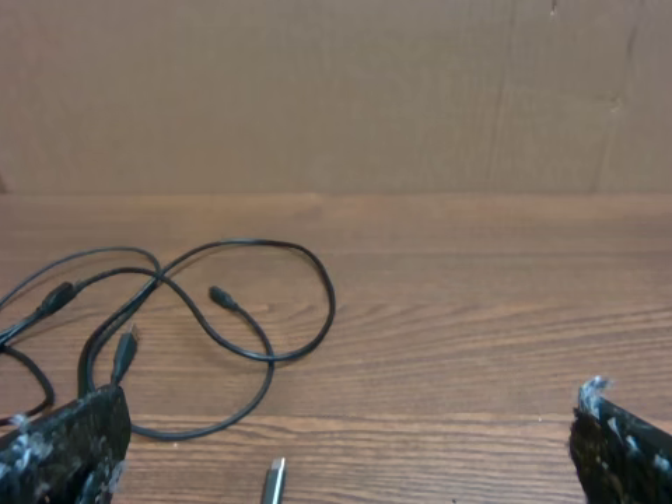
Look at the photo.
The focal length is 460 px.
Laterally, the small black plug near (220, 296) lies away from the gripper tips by 12.1 cm to the left.
In the gripper's forward direction, the gap from the tips to the small black plug near (220, 296) measures 27.4 cm.
